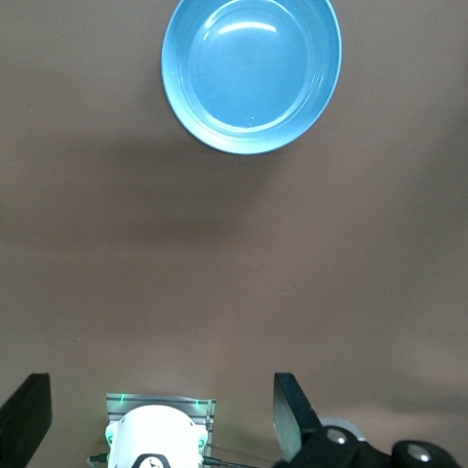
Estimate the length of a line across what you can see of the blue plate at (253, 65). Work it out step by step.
True size ≈ 19.5 cm
Edge pixels: (163, 77), (337, 77)
Apparent size = 337 − 163 = 174 px
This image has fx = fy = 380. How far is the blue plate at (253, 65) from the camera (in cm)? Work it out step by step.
Depth = focal length × true size / apparent size = 380 × 19.5 / 174 = 42.6 cm
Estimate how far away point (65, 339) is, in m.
0.62
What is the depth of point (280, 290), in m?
0.57
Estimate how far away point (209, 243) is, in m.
0.54
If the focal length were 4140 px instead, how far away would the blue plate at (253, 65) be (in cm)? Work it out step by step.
Depth = focal length × true size / apparent size = 4140 × 19.5 / 174 = 464.0 cm
